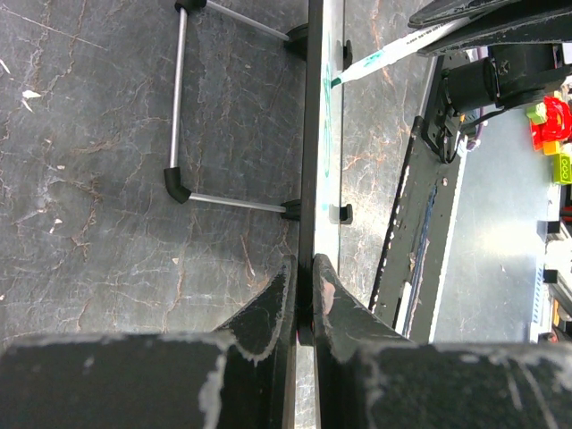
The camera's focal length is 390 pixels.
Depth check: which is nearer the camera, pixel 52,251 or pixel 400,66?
pixel 52,251
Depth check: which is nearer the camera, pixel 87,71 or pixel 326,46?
pixel 326,46
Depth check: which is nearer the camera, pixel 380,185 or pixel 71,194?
pixel 71,194
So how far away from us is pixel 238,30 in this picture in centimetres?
31.8 cm
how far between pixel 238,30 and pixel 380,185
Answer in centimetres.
21.5 cm
